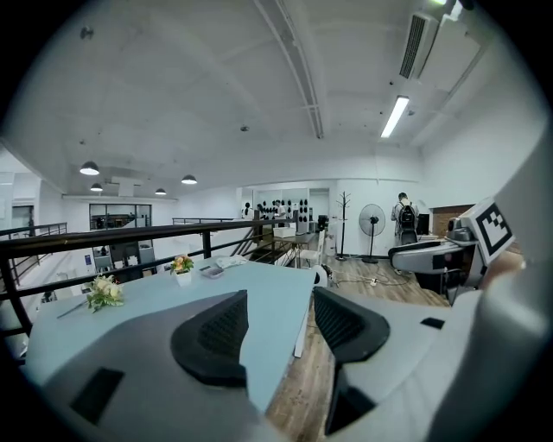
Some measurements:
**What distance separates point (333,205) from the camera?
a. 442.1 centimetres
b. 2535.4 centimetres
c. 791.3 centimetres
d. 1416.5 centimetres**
a. 442.1 centimetres

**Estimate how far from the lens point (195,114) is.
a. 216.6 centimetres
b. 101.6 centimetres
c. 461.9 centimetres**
a. 216.6 centimetres

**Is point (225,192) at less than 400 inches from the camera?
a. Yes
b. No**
a. Yes

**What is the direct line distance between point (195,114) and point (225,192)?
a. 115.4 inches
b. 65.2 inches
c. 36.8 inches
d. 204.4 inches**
a. 115.4 inches

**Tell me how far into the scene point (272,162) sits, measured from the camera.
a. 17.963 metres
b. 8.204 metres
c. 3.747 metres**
c. 3.747 metres

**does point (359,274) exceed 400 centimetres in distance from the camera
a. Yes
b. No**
b. No

